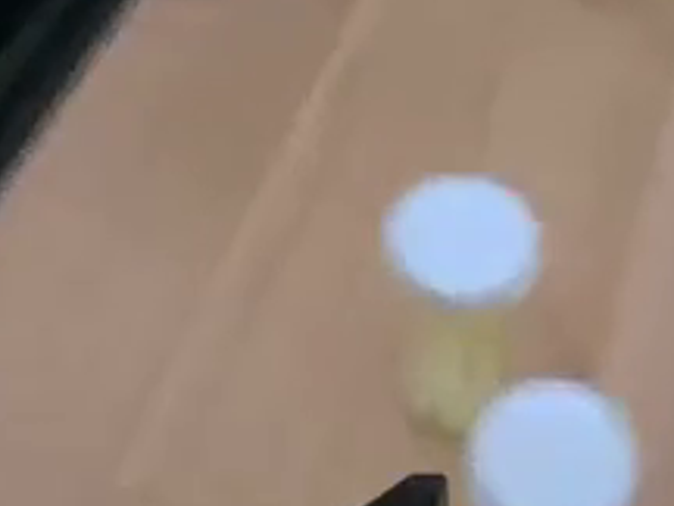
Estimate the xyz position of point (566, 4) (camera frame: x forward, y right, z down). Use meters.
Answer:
(0.302, 0.068, -0.074)

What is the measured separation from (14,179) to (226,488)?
101mm

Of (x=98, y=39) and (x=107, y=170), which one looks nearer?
(x=107, y=170)

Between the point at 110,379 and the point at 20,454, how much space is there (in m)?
0.024

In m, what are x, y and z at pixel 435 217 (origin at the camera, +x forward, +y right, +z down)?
(0.181, 0.018, -0.006)

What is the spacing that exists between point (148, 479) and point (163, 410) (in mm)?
16

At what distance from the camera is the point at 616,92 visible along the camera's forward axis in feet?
0.923

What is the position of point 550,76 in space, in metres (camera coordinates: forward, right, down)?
(0.286, 0.060, -0.050)

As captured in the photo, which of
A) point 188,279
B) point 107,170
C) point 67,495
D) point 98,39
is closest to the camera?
point 67,495

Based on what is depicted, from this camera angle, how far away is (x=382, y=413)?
22.7cm

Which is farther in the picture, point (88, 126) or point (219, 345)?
point (88, 126)

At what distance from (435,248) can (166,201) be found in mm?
105

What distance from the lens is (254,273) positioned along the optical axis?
25.2cm

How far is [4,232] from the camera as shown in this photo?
26.2cm

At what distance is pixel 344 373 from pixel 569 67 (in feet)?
0.380

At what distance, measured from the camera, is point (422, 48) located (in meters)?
0.294

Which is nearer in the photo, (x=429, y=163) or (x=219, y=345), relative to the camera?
(x=219, y=345)

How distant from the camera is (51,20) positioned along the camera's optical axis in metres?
0.304

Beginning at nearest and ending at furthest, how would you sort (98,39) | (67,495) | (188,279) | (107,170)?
(67,495)
(188,279)
(107,170)
(98,39)

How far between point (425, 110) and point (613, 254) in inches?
2.59

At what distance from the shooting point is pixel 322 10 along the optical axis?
303 millimetres

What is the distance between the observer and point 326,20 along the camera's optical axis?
0.301 meters

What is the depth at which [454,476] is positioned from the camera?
21.7 cm
